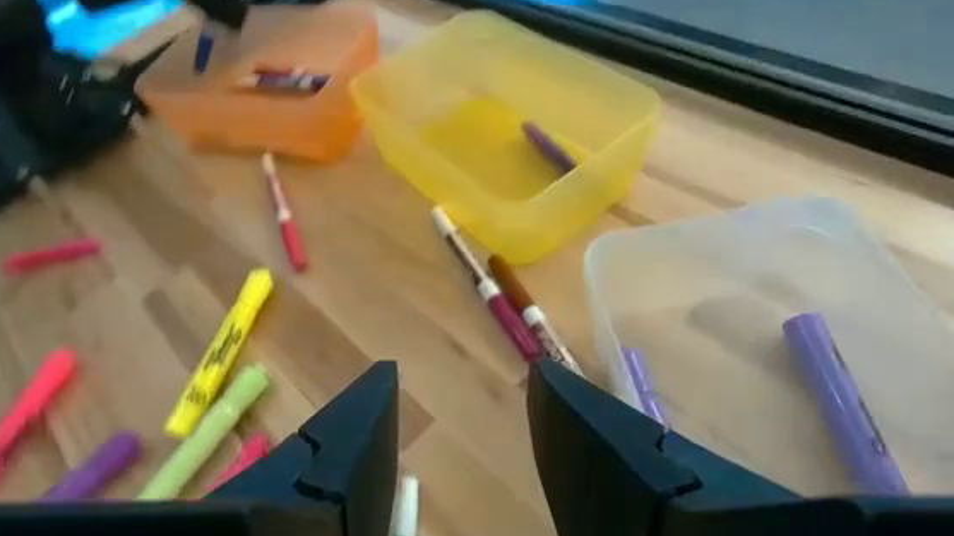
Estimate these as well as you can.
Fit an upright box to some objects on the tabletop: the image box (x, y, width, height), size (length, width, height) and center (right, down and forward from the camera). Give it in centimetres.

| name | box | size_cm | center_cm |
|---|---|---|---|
| yellow highlighter | [166, 269, 108, 169] | [11.8, 1.6, 1.7] | [-15.6, 5.2, 33.4] |

